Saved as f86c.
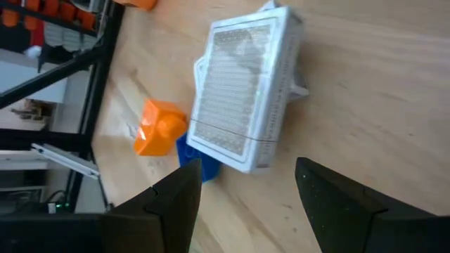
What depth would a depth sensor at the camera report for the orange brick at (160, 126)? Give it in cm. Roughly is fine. 22 centimetres
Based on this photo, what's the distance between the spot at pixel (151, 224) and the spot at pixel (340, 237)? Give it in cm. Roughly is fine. 6 centimetres
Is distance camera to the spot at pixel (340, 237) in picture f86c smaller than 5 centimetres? No
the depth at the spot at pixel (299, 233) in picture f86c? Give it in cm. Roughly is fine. 14 centimetres
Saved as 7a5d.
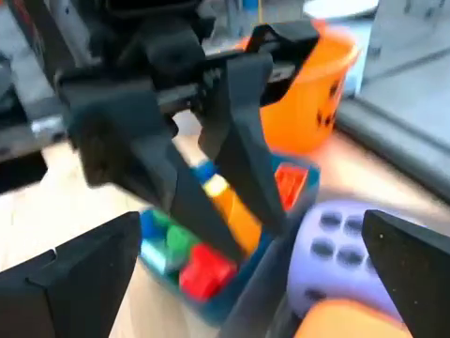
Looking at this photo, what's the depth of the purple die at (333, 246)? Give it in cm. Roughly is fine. 22 centimetres
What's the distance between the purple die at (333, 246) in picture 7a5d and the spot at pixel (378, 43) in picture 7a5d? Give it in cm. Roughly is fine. 311 centimetres
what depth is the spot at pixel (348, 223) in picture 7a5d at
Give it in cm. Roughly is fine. 23 centimetres
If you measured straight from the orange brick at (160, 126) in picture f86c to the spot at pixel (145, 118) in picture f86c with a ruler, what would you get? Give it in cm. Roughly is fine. 3 centimetres
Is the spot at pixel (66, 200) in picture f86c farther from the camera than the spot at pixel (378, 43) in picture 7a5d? No
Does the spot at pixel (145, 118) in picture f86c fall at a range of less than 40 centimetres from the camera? Yes
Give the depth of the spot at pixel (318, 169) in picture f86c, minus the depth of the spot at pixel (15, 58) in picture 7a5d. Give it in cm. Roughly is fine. -217 centimetres
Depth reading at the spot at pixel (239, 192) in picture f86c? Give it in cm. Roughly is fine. 18 centimetres
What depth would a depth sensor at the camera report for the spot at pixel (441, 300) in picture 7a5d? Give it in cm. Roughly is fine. 7 centimetres
